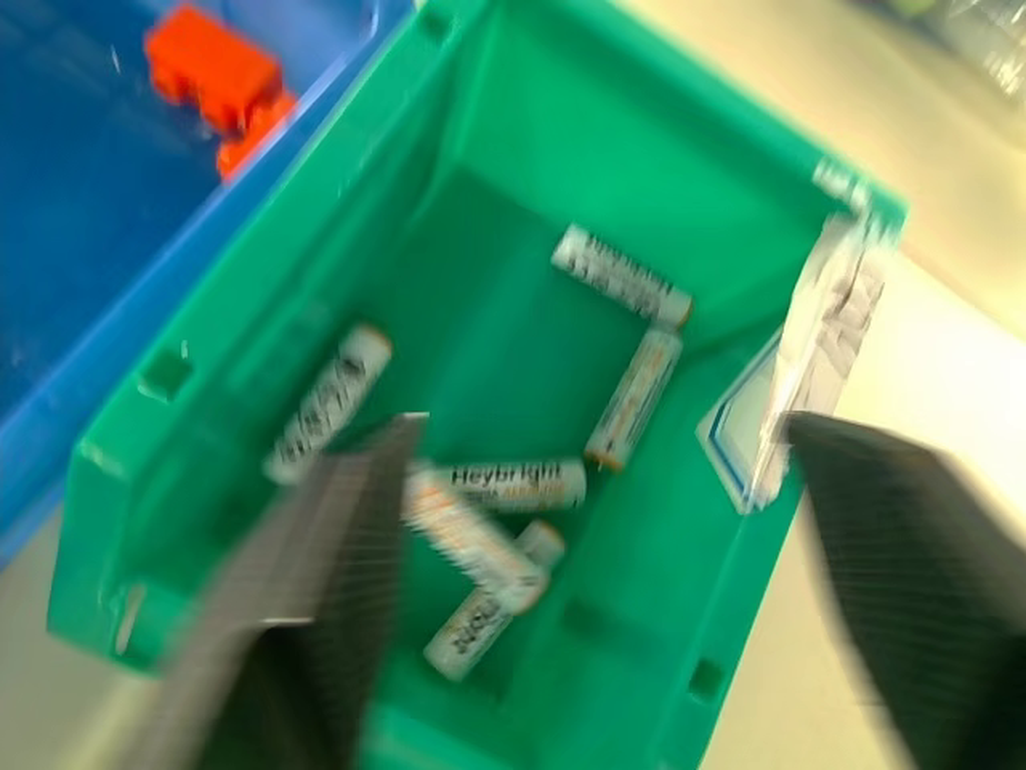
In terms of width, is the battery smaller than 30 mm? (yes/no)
Yes
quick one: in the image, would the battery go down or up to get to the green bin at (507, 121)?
Up
